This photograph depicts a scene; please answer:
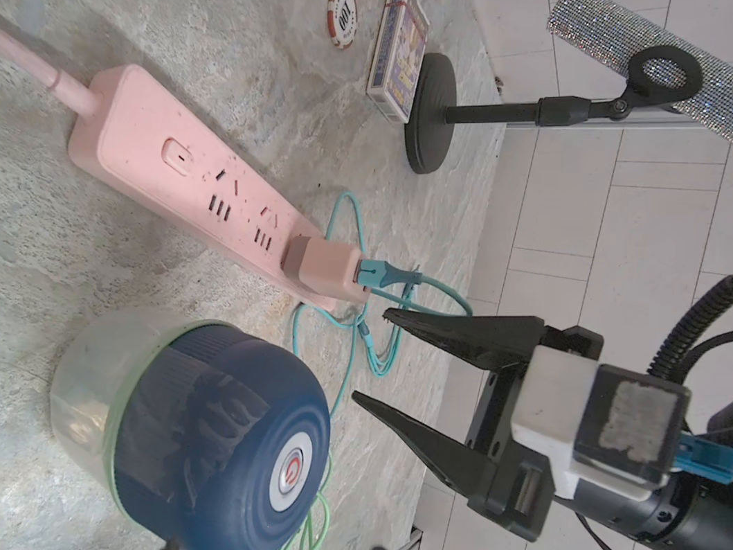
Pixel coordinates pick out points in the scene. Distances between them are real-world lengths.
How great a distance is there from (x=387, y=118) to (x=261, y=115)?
0.18 meters

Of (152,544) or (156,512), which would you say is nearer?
(156,512)

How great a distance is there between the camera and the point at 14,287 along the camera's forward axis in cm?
16.7

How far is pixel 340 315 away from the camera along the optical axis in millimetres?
431

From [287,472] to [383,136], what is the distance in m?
0.34

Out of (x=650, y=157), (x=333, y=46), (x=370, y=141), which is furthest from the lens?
(x=650, y=157)

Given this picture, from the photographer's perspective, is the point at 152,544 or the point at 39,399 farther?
the point at 152,544

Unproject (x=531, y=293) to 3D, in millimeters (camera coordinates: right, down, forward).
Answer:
(267, 33, 862)

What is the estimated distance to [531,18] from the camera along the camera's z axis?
0.65m

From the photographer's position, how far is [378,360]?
0.52 metres

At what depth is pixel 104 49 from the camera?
190mm

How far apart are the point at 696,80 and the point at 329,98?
0.934 feet

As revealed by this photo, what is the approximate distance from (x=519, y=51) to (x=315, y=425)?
67.5 cm

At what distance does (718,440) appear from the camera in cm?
25.9

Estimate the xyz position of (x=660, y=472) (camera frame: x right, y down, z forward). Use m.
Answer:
(0.106, 0.070, 0.195)

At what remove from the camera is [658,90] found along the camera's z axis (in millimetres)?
442

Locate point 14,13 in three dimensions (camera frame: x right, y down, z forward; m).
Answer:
(-0.132, -0.092, 0.156)

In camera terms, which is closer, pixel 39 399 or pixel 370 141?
pixel 39 399

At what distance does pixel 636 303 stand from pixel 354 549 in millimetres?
555

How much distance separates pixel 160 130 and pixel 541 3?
0.58 meters

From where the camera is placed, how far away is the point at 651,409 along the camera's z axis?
8.02 inches

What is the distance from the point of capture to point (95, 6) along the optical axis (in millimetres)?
184

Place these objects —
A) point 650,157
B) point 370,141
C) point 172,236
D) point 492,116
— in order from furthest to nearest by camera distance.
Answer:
point 650,157, point 492,116, point 370,141, point 172,236
